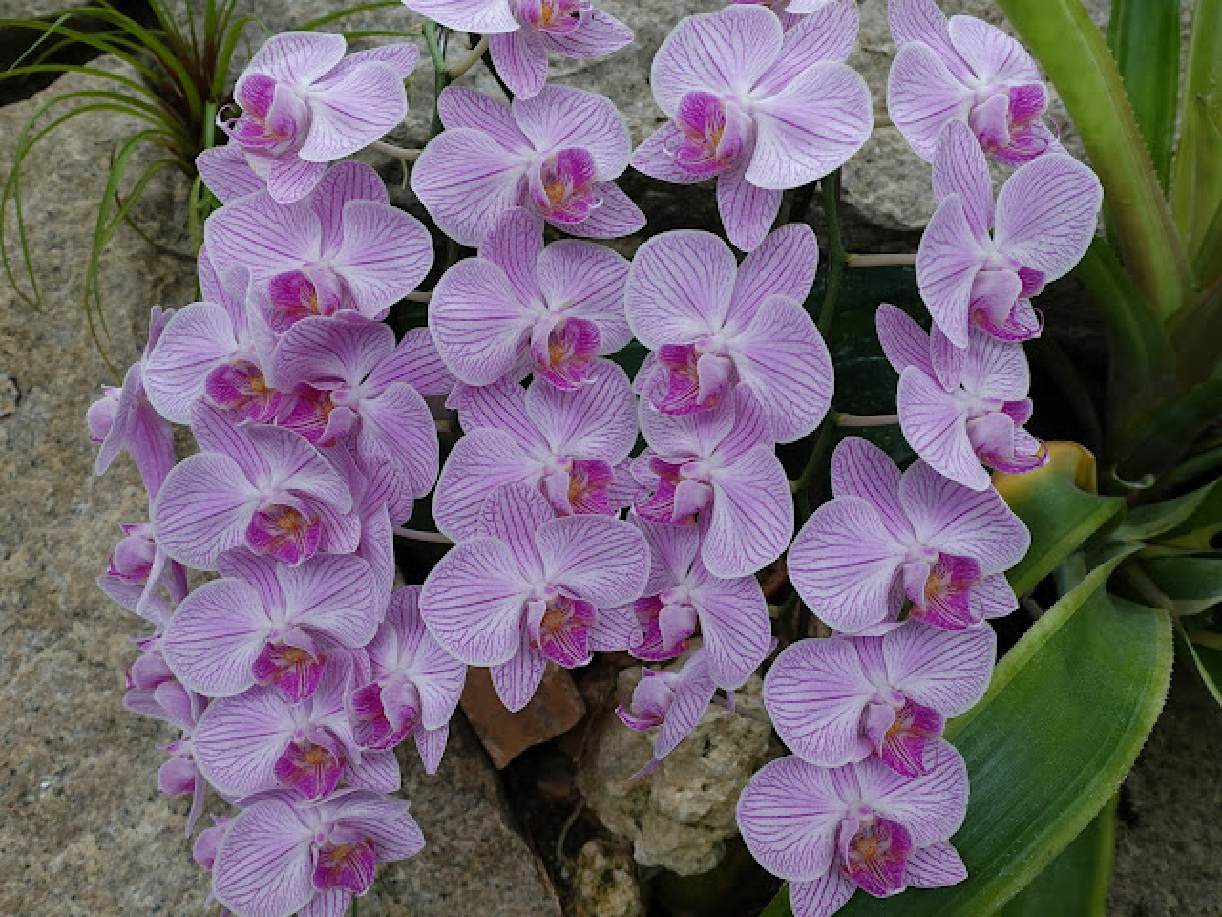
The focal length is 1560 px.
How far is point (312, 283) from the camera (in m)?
0.59
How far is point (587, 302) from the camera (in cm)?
58.9
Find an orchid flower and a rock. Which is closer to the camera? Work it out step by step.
Orchid flower: at (905, 547), depth ≈ 58.1 cm
Rock: at (680, 786), depth ≈ 74.1 cm
Compare the depths: 58.1 < 74.1
Answer: orchid flower
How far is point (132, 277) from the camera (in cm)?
90.1
